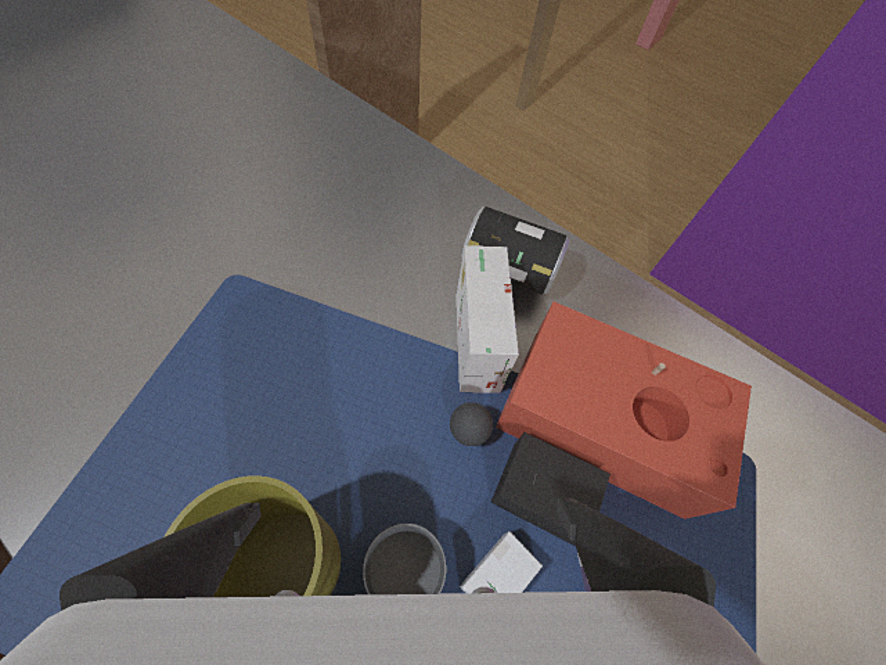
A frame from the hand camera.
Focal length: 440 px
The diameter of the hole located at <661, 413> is 51 mm.
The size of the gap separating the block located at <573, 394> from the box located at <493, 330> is 10 mm.
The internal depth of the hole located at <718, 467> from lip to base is 4 mm.
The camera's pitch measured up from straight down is 29 deg.
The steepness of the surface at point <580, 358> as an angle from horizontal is 0 deg.
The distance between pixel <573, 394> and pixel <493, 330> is 92 mm.
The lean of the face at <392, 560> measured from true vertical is 90 deg.
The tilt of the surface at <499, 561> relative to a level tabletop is 0 deg.
